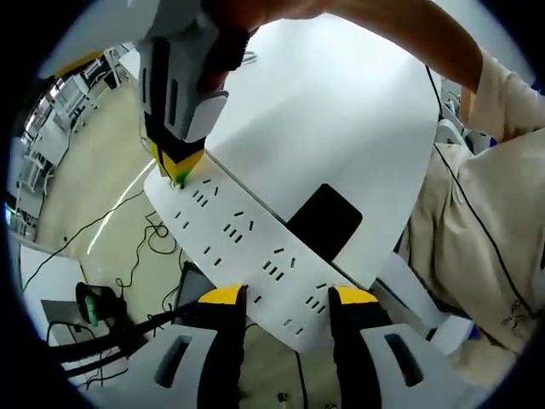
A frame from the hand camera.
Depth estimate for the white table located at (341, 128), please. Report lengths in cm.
18.7 cm
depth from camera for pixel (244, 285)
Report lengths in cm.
12.2 cm
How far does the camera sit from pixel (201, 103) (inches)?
2.6 in
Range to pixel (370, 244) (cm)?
14.9 cm
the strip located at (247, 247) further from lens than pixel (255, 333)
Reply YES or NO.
NO
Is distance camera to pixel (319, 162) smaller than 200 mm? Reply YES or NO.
YES
